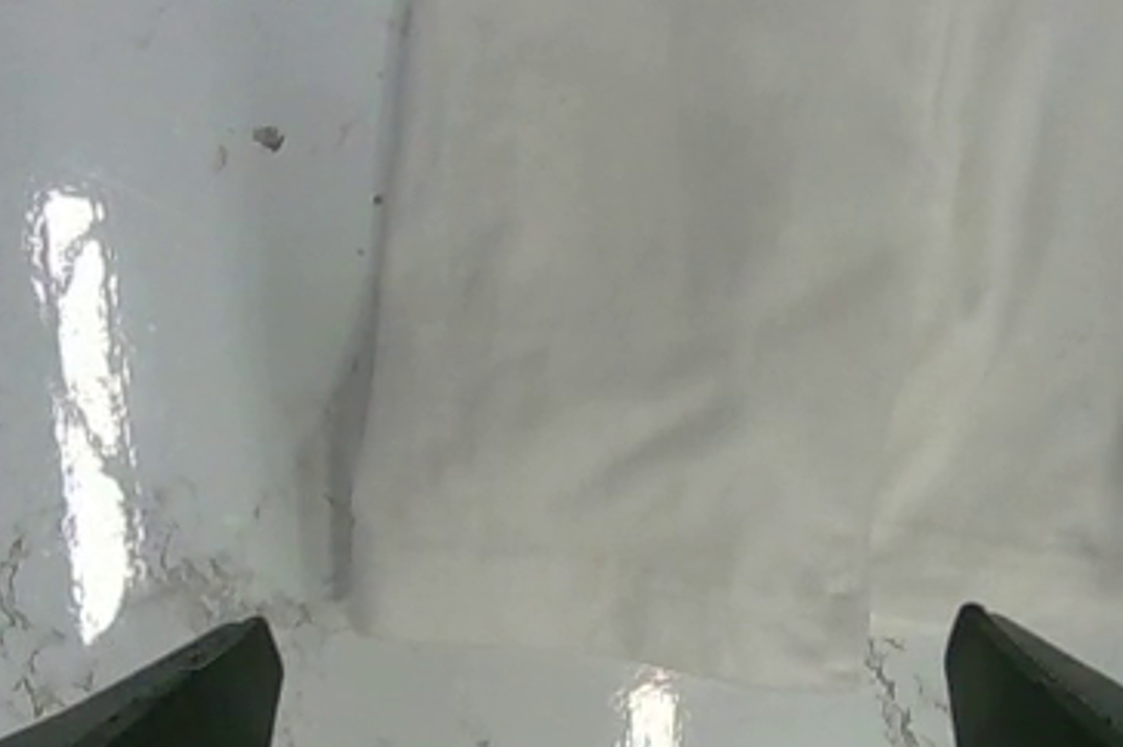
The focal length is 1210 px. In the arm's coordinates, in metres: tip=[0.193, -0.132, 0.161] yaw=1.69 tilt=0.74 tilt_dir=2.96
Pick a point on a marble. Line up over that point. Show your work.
Marble: at (7, 47)
Going straight down, the gripper lands at: (451, 471)
Gap right in the image ≈ -0.091 m
Gap up in the image ≈ 0.093 m
Image right, in the arm's axes = (cos(yaw), sin(yaw)) = (cos(1.69), sin(1.69)) = (-0.119, 0.993)
Image up, in the arm's axes = (-sin(yaw), cos(yaw)) = (-0.993, -0.119)
Move = gap right × image right + gap up × image up = -0.091 × (-0.119, 0.993) + 0.093 × (-0.993, -0.119) = (-0.082, -0.101) m
New position = tip + move = (0.193, -0.132) + (-0.082, -0.101) = (0.111, -0.233) m
Length of the move = √((-0.082)² + (-0.101)²) = 0.130 m
Already lined up (within 0.02 m)? 0.130 ≥ 0.02, so no
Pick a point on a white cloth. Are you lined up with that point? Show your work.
White cloth: at (825, 121)
Going straight down, the gripper lands at: (451, 471)
Gap right in the image ≈ 0.094 m
Gap up in the image ≈ 0.082 m
Image right, in the arm's axes = (cos(yaw), sin(yaw)) = (cos(1.69), sin(1.69)) = (-0.119, 0.993)
Image up, in the arm's axes = (-sin(yaw), cos(yaw)) = (-0.993, -0.119)
Move = gap right × image right + gap up × image up = 0.094 × (-0.119, 0.993) + 0.082 × (-0.993, -0.119) = (-0.093, 0.084) m
New position = tip + move = (0.193, -0.132) + (-0.093, 0.084) = (0.100, -0.048) m
Length of the move = √((-0.093)² + 0.084²) = 0.125 m
Lined up (within 0.02 m)? 0.125 ≥ 0.02, so no
